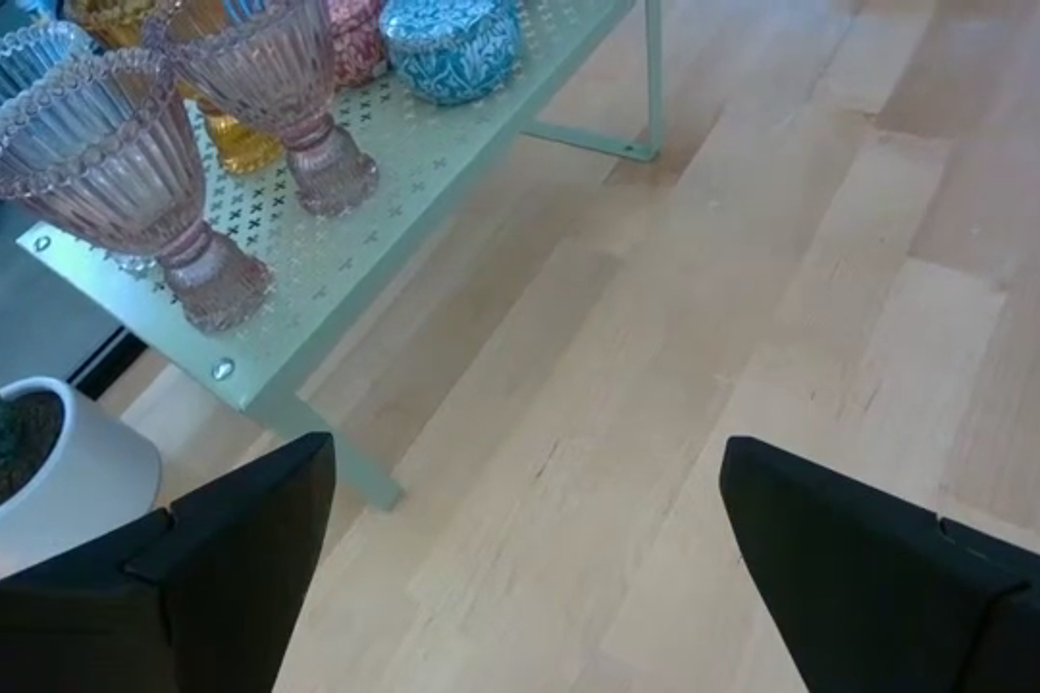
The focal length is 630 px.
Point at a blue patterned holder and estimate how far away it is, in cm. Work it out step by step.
Location: (451, 37)
Edge pixels: (390, 52), (517, 52)
Apparent size = 517 - 390 = 127 px
Physical size: about 5.8 cm
Distance = focal length * physical size / apparent size = 630 * 5.8 / 127 = 28.8 cm
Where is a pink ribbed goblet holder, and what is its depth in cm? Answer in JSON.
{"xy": [87, 154], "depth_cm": 18.4}
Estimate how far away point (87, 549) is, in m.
0.07
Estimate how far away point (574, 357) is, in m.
0.36
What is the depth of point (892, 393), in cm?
30.6
